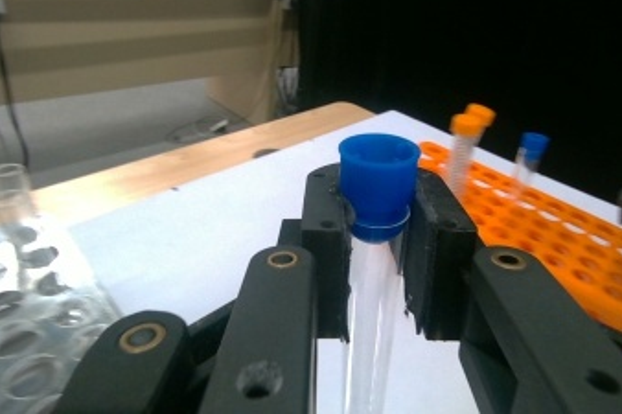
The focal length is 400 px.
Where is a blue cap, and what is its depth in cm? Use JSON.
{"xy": [381, 205], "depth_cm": 9.0}
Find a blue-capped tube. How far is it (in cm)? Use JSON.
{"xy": [374, 280], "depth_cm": 9.9}
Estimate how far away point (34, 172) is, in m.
1.519
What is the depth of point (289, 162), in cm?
47.7
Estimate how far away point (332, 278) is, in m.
0.081
